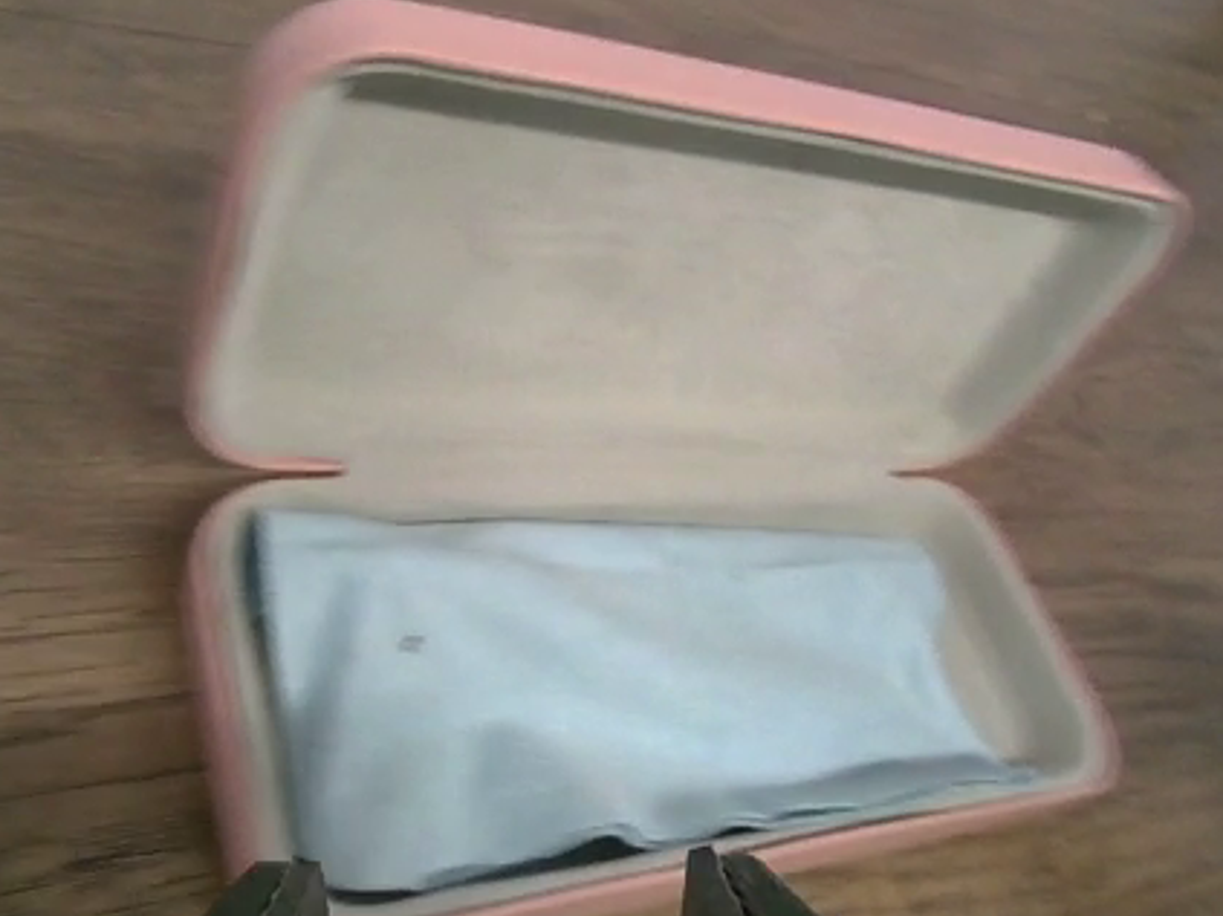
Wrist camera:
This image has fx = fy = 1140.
Prompt: Depth reading at the case lid at (504, 235)? I need it in centimetres.
Response: It's 16.4 cm away.

Prompt: How far off is the case lid at (504, 235) from the light blue cloth at (510, 692)? I need it in centimetres.
Response: That's roughly 6.7 cm.

Prompt: Please work out how wide the light blue cloth at (510, 692) is. I need it in centimetres.
Response: Roughly 5.3 cm.

Prompt: Looking at this photo, what's the depth of the light blue cloth at (510, 692)? I need it in centimetres.
Response: Its depth is about 17.0 cm.

